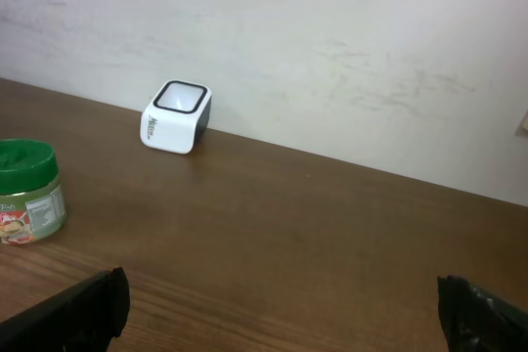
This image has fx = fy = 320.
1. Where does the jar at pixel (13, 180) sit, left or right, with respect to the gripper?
left
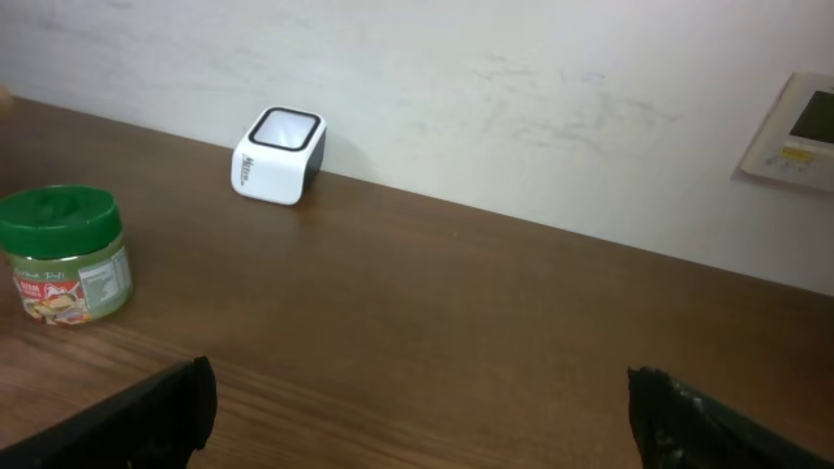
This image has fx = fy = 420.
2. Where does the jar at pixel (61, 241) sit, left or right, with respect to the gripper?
left
